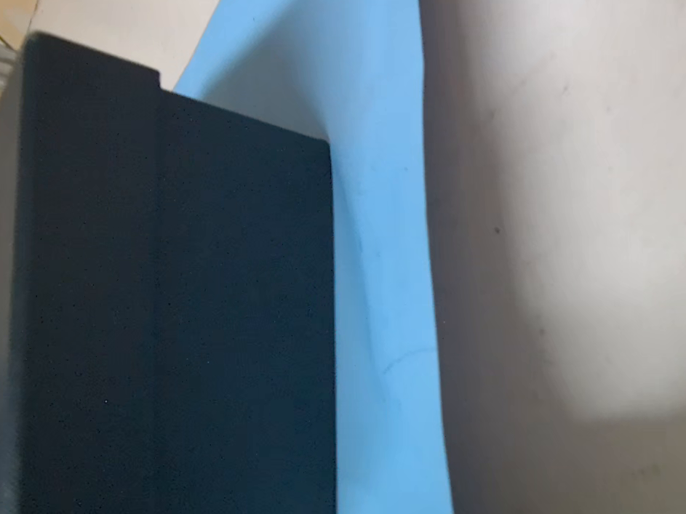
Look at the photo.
The spot at 509,41 lies at roughly 10.6 cm from the camera.
From the viewpoint of this photo, the spot at 38,46 is 11.5 cm away.
Between the spot at 63,423 and the spot at 272,335, the more distant from the lens is the spot at 272,335.
The depth of the spot at 527,264 is 9.8 cm.
The spot at 34,276 is at a depth of 10.6 cm.
The spot at 175,9 appears at a camera distance of 30.4 cm.
